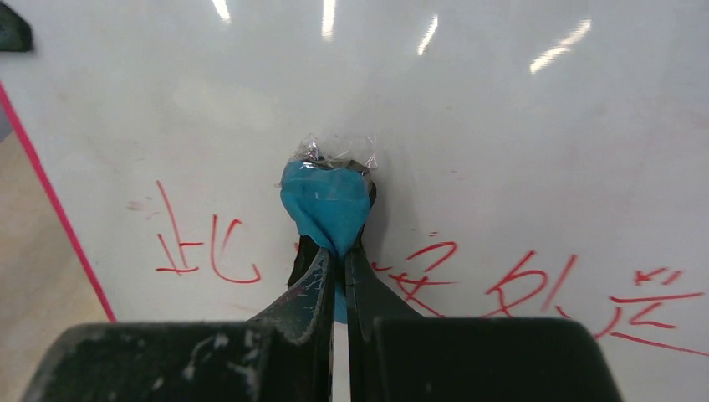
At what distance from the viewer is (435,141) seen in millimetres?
130

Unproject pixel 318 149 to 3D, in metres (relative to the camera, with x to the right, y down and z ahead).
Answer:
(-0.014, -0.021, 0.142)

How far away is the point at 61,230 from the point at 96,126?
291mm

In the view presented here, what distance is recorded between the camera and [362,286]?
0.323 ft

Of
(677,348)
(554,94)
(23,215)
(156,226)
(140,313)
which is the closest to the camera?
(554,94)

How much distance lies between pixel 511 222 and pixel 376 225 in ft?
0.173

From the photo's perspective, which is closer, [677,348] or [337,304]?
[337,304]

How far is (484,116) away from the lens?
0.122 metres

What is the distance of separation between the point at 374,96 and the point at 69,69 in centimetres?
13.3

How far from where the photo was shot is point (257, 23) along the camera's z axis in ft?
0.414

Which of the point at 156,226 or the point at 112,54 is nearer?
the point at 112,54

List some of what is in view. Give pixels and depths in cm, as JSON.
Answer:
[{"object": "blue eraser", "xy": [324, 194], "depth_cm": 12.6}]

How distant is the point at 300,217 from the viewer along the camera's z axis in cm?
13.1

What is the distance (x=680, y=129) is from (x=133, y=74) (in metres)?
0.197

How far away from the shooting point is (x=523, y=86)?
0.375ft

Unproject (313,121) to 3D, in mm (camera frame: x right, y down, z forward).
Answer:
(-16, -31, 138)

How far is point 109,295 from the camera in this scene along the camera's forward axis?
228 millimetres

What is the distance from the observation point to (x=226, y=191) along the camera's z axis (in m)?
0.165
